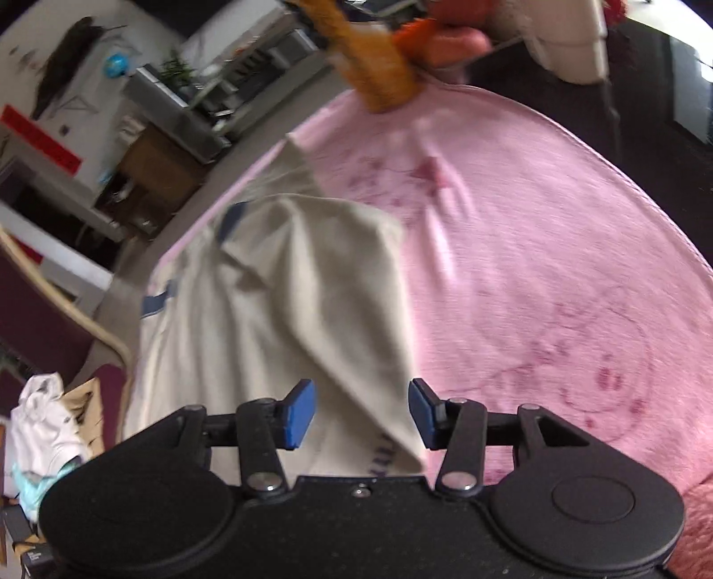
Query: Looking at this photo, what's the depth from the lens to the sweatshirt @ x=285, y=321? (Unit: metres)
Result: around 0.299 metres
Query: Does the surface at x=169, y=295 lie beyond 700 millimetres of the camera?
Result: no
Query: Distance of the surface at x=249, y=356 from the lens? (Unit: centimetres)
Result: around 31.0 centimetres
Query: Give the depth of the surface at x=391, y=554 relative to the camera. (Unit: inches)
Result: around 1.6 inches
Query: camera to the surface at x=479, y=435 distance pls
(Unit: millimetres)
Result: around 74 millimetres
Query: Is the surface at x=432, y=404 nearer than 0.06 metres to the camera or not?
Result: no
